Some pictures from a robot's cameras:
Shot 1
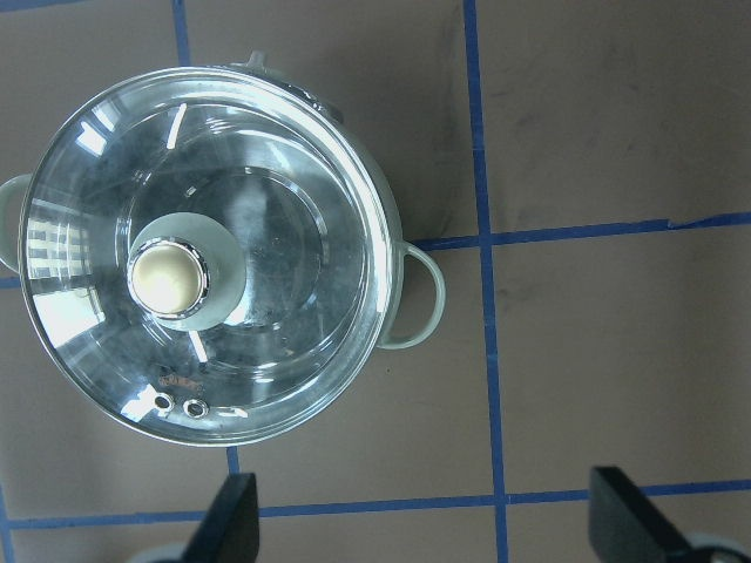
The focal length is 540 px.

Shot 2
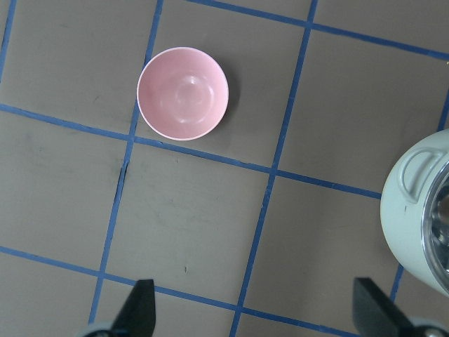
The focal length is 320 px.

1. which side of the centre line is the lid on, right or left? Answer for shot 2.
right
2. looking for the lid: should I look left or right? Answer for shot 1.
left
